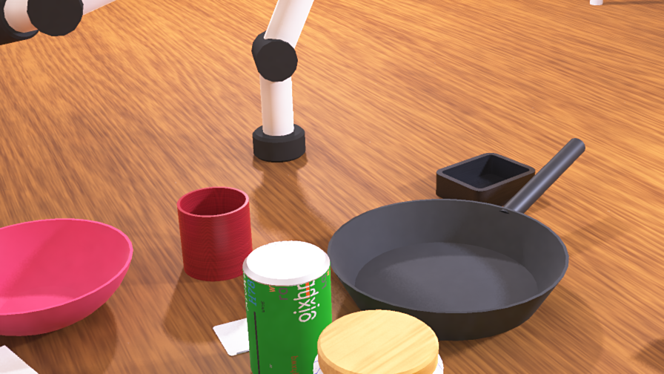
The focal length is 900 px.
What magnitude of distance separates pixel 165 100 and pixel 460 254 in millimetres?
704

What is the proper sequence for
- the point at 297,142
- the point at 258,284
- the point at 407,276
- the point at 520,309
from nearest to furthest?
the point at 258,284, the point at 520,309, the point at 407,276, the point at 297,142

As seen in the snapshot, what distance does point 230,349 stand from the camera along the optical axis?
836mm

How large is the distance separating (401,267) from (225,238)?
0.618 feet

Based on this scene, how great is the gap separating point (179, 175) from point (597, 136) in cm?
59.7

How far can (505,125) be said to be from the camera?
4.442ft

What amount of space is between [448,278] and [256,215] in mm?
272

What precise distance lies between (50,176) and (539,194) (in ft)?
2.133

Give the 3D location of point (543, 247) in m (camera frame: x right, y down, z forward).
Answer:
(0.220, 0.063, 0.937)

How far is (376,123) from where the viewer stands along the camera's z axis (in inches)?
54.18

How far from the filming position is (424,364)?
0.568 m

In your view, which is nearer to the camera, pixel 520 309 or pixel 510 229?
pixel 520 309

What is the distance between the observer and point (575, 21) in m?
1.905

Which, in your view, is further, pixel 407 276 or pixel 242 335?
pixel 407 276

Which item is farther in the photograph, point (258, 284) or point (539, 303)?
point (539, 303)

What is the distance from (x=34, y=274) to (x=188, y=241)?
17.0 centimetres

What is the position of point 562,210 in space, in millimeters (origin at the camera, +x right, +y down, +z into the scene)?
(276, 28, 1084)

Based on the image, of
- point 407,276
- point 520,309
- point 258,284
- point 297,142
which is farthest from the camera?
point 297,142

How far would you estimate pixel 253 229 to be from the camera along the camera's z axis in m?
1.060

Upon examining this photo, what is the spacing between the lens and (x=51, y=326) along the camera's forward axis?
831mm

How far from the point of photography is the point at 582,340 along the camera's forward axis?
834 millimetres

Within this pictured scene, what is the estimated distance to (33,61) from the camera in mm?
1749

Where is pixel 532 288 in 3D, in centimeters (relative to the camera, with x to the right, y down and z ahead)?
(20.3, 10.2, 91.3)
